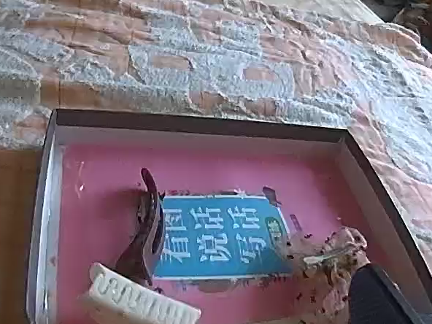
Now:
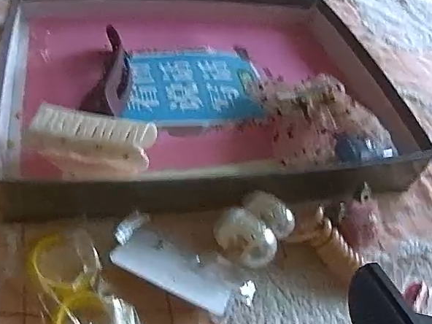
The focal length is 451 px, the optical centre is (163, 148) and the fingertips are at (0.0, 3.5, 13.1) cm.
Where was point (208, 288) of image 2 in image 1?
out of view
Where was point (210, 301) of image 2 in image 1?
out of view
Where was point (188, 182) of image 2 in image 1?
out of view
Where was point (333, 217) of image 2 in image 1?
out of view
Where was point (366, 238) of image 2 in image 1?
out of view
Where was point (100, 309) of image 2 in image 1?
out of view
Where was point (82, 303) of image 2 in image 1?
out of view
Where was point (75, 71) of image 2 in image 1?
[109, 213]
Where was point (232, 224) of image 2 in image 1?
out of view
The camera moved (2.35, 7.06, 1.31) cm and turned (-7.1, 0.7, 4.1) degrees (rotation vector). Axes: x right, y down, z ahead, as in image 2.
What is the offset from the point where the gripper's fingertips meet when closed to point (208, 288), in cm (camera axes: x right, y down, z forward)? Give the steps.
In image 1: out of view, so can't triangulate
Estimated depth: about 22.6 cm
Right of the camera: about 2.4 cm
Down from the camera: about 7.3 cm
Offset = (right, down, depth) - fingertips = (2.4, 7.3, 22.6) - (0.0, 3.5, 13.1) = (2.4, 3.8, 9.5) cm
Would the fingertips close on that exact spot? no
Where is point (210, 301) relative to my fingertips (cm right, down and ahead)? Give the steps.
In image 1: out of view, so can't triangulate
Estimated depth: about 21.5 cm
Right of the camera: about 2.4 cm
Down from the camera: about 7.7 cm
Offset = (right, down, depth) - fingertips = (2.4, 7.7, 21.5) - (0.0, 3.5, 13.1) = (2.4, 4.2, 8.4) cm
Would the fingertips close on that exact spot? no
